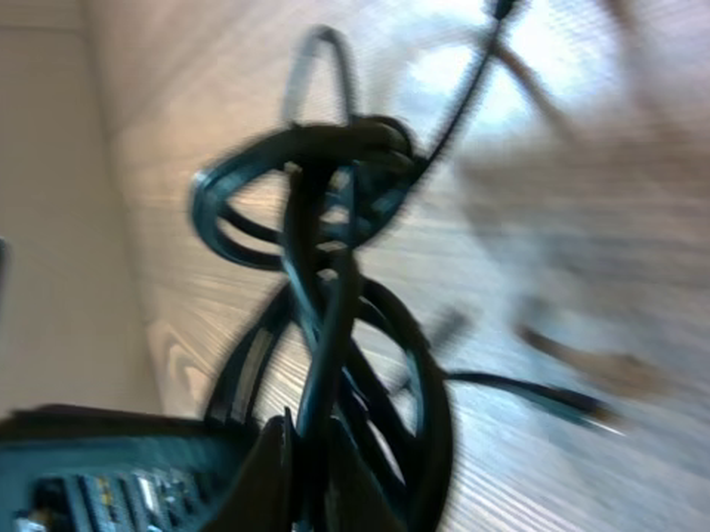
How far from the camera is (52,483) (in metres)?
0.12

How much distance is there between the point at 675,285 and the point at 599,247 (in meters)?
0.03

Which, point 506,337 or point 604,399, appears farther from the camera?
point 506,337

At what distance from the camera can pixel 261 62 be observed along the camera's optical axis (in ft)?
1.04

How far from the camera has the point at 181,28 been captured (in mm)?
406

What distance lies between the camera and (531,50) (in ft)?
0.59

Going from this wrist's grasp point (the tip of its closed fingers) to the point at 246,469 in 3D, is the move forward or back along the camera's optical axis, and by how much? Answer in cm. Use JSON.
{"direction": "back", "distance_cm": 2.5}

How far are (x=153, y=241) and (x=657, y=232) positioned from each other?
1.958 ft

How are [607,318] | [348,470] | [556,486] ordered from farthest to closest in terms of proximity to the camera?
[556,486], [607,318], [348,470]

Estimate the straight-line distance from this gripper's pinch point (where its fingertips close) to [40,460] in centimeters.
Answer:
7.4

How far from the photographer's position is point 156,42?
1.513ft

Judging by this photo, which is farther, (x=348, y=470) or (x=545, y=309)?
(x=545, y=309)

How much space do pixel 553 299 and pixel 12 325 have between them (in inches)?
29.30

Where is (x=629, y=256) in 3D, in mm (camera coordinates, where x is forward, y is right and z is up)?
(170, 91, 3)

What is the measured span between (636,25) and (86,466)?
0.663ft

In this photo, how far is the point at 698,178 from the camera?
0.493ft

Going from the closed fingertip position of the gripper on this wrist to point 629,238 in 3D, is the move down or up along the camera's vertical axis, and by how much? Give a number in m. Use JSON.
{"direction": "up", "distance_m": 0.044}

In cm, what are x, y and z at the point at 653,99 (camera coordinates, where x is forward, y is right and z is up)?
(15.4, 9.0, 5.1)

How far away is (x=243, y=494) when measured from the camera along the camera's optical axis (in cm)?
6.2

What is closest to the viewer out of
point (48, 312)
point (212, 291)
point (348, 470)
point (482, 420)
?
point (348, 470)

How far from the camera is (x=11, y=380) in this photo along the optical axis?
0.66 meters

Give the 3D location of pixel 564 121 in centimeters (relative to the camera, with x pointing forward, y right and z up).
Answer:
(17.6, 7.3, 5.1)

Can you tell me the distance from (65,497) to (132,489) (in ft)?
0.05

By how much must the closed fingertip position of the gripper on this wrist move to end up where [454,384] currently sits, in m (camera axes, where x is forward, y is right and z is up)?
(0.153, 0.059, -0.025)

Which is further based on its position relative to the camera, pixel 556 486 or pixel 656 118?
pixel 556 486

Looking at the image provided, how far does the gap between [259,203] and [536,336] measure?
23.1 cm

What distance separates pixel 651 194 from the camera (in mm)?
161
